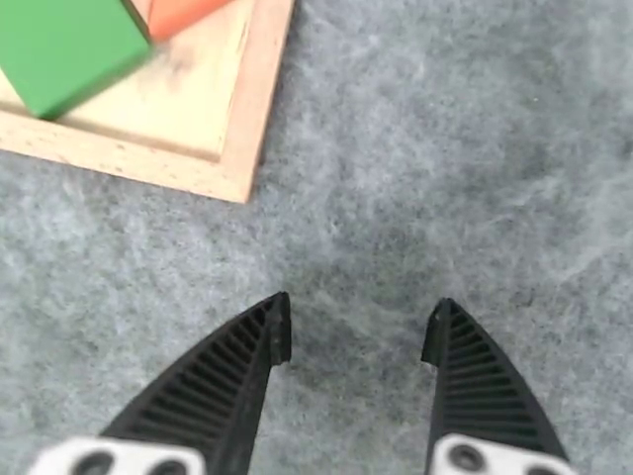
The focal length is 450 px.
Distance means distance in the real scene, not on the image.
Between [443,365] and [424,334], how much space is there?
3.8cm

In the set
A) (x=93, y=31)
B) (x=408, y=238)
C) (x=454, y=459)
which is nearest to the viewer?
(x=454, y=459)

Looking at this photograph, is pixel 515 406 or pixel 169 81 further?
pixel 169 81

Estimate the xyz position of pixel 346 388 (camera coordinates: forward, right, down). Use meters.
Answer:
(0.138, 0.011, 0.048)

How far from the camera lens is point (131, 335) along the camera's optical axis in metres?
0.13

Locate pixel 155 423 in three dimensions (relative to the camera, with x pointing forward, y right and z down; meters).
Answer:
(0.083, -0.029, 0.035)

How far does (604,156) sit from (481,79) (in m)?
0.05

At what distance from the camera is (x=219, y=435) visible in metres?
0.08

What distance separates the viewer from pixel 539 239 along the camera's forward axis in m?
0.14

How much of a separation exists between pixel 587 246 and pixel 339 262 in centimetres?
7.9

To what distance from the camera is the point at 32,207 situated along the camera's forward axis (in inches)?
4.96

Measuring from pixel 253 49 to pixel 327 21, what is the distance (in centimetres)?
2.5

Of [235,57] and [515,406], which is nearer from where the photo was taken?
[515,406]

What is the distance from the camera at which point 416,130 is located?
5.28 inches

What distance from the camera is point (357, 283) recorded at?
136 mm

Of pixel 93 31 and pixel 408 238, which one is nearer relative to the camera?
pixel 93 31

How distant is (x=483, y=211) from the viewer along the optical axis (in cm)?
13.7

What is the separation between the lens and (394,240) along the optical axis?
5.35 inches

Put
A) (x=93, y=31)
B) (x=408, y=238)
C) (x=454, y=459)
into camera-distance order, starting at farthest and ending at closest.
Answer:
(x=408, y=238), (x=93, y=31), (x=454, y=459)

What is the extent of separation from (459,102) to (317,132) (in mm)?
43

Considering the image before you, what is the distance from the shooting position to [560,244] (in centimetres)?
14.1

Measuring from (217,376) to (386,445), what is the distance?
7.3 cm

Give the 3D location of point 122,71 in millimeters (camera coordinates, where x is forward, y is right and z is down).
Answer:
(120, -50, -43)
